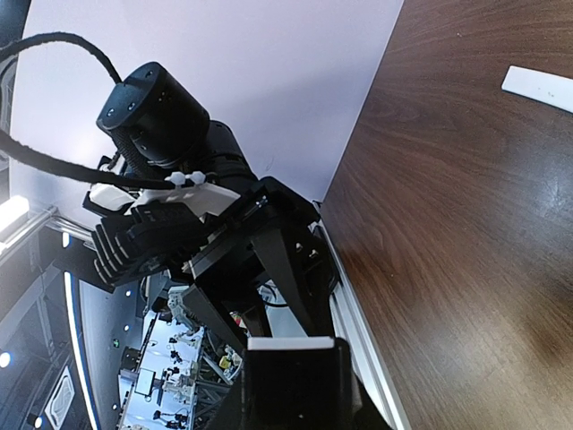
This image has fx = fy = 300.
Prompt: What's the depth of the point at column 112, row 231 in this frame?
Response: approximately 0.105 m

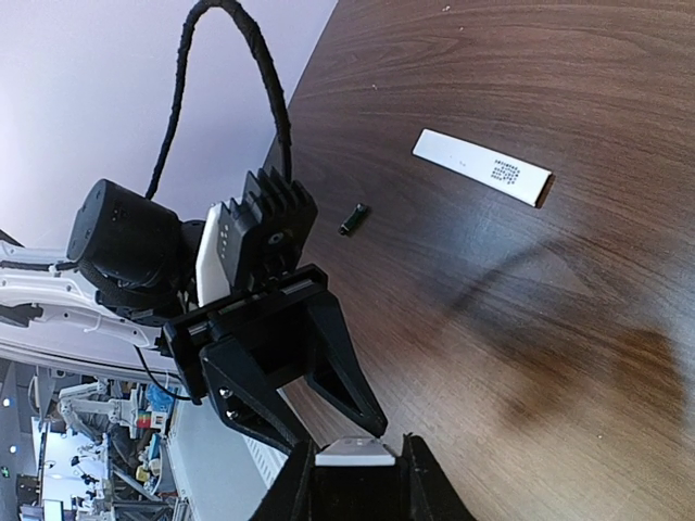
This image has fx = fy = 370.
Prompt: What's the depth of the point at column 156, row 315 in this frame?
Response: approximately 0.259 m

